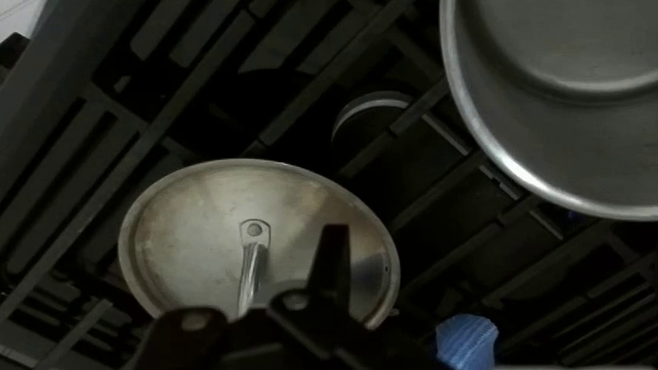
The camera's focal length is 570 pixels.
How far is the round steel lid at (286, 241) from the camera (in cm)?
36.9
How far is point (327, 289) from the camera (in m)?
0.124
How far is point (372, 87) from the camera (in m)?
0.356
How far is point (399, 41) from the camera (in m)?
0.316
